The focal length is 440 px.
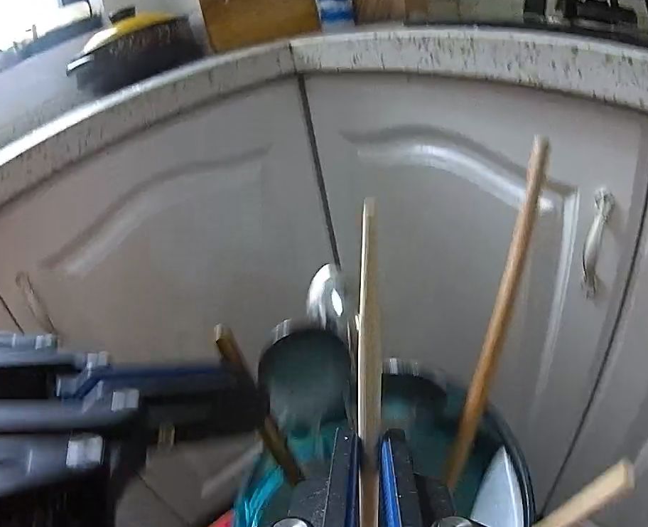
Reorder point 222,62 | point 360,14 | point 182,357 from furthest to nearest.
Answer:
point 360,14
point 182,357
point 222,62

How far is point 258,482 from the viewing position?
0.17 metres

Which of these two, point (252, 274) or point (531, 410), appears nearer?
point (531, 410)

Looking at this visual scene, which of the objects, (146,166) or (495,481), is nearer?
(495,481)

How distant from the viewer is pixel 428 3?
31.09 inches

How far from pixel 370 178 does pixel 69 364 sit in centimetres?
48.9

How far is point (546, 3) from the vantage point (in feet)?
1.69

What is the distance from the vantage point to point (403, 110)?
460mm

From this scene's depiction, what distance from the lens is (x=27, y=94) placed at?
760 mm

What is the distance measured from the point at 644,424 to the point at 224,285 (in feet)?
1.88

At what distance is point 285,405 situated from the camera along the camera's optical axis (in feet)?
0.54

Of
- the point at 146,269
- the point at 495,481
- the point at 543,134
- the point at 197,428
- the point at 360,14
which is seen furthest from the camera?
the point at 360,14

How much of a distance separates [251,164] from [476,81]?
320mm

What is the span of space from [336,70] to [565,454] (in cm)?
58.3

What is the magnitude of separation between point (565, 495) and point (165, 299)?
0.65 metres

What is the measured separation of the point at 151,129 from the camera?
1.538 feet

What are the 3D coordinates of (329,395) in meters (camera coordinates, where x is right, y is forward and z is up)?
(0.002, 0.165, -0.051)

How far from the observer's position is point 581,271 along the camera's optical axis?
0.37 m

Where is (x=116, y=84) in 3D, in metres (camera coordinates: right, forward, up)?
(-0.385, 0.705, 0.345)

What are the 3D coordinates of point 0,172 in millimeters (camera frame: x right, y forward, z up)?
(-334, 357, 108)

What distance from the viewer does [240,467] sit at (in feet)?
2.47

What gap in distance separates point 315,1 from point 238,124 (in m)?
0.44

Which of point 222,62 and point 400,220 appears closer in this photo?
point 222,62
